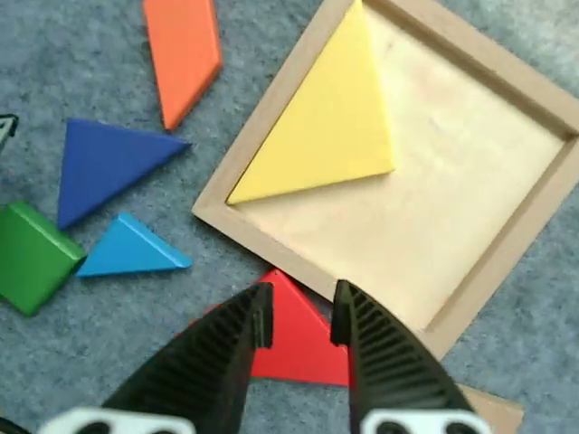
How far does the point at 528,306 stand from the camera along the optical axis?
0.176 meters

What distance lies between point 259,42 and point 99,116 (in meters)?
0.071

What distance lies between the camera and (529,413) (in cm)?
18.3

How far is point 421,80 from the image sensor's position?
0.162m

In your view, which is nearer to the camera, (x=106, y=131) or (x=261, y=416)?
(x=106, y=131)

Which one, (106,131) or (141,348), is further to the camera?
(141,348)

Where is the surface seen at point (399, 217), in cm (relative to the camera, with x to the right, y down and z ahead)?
(4.1, 0.0, 16.9)

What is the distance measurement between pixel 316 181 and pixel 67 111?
0.105 m

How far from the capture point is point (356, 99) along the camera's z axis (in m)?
0.156

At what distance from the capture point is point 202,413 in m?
0.076

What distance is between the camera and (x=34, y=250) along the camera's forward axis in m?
0.164

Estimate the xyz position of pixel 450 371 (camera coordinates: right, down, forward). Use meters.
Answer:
(0.066, 0.068, 0.181)

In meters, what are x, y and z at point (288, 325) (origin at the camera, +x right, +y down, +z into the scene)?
(-0.005, 0.045, 0.168)

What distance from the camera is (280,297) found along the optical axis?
168mm

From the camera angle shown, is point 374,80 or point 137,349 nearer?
point 374,80

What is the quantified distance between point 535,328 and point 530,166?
0.070m

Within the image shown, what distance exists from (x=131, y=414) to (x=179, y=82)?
0.120m

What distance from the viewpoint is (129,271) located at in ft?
0.542

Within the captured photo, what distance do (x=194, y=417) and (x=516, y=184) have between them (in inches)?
5.90

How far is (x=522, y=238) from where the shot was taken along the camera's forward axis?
16.4 cm

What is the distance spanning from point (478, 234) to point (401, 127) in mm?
55
